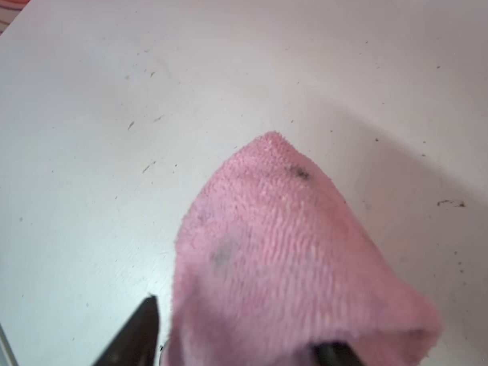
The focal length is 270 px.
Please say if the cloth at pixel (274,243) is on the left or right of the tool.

Should be right.

